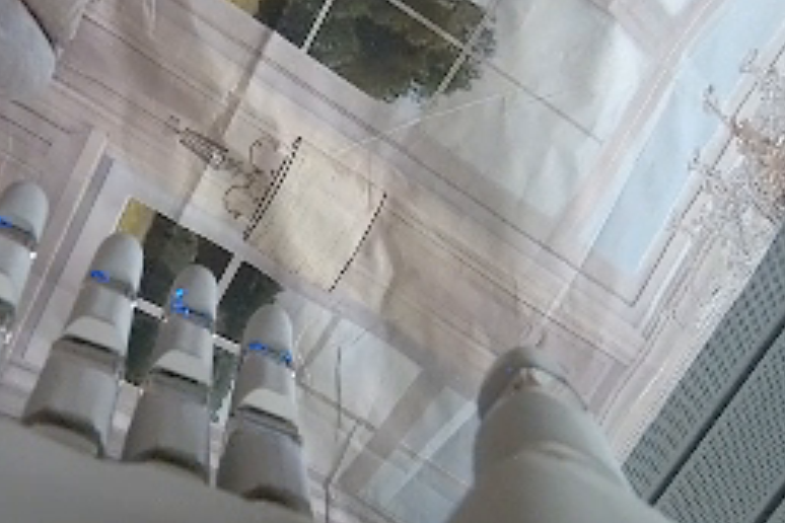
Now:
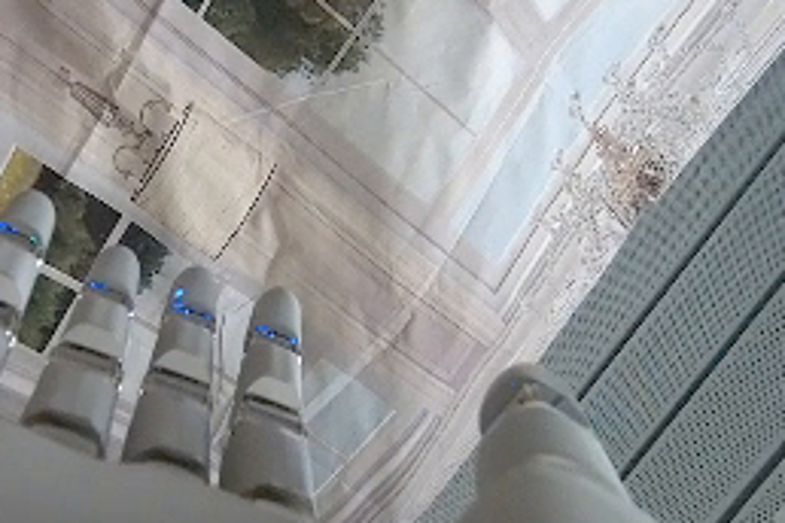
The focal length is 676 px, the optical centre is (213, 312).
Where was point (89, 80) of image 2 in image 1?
[198, 126]
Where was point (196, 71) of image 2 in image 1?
[302, 106]
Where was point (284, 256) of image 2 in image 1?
[400, 285]
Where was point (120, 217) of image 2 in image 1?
[232, 257]
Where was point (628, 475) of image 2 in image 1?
out of view
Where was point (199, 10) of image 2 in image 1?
[303, 46]
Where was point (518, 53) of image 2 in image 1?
[644, 51]
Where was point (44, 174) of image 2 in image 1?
[157, 221]
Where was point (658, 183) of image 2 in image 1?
out of view
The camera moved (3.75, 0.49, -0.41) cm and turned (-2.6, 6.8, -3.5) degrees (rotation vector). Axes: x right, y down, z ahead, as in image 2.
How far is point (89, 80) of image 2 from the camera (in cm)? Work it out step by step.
Match in image 1: (198, 126)
Lens distortion: small, but non-square pixels can throw off triangulation
Depth ≈ 63.7 cm
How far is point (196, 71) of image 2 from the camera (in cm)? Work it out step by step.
Match in image 1: (302, 106)
Lens distortion: small, but non-square pixels can throw off triangulation
Depth ≈ 64.6 cm
